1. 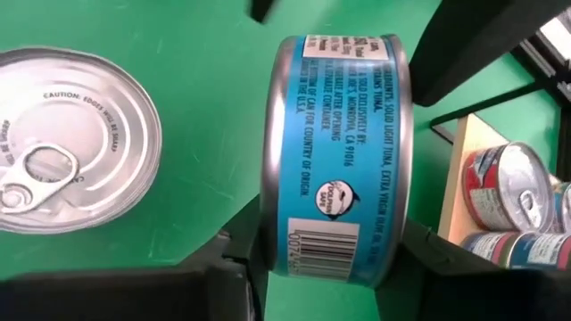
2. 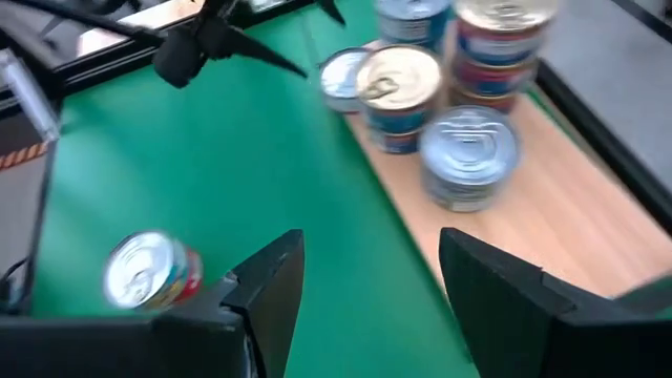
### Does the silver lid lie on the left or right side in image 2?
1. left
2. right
2

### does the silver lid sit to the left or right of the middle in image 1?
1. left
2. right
1

